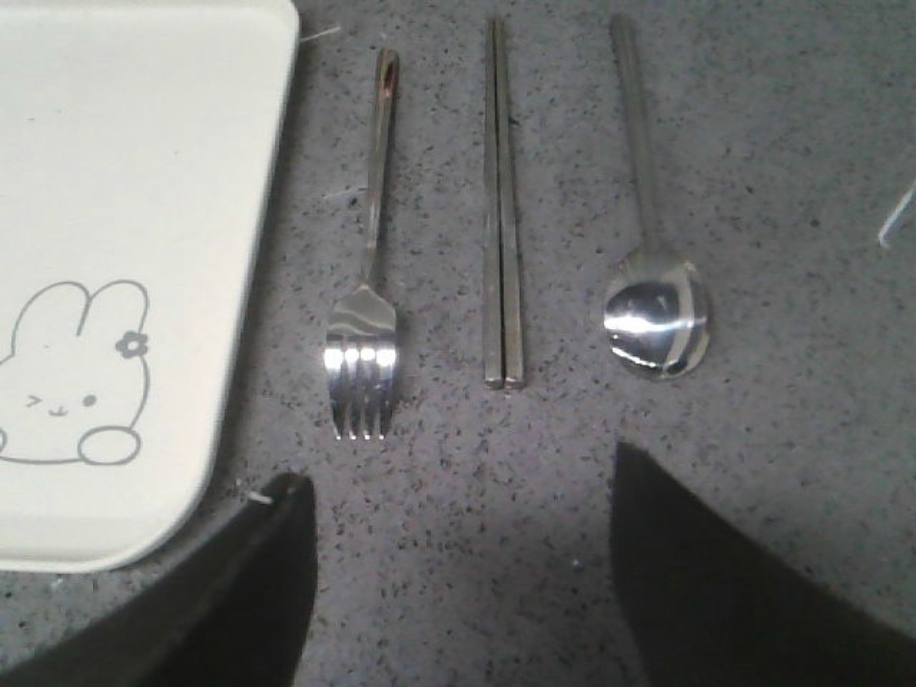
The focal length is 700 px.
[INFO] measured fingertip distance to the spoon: 6.3 inches
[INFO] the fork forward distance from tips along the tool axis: 5.1 inches
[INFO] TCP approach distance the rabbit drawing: 5.1 inches
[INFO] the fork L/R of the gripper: left
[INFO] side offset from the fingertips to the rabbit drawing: 5.4 inches to the left
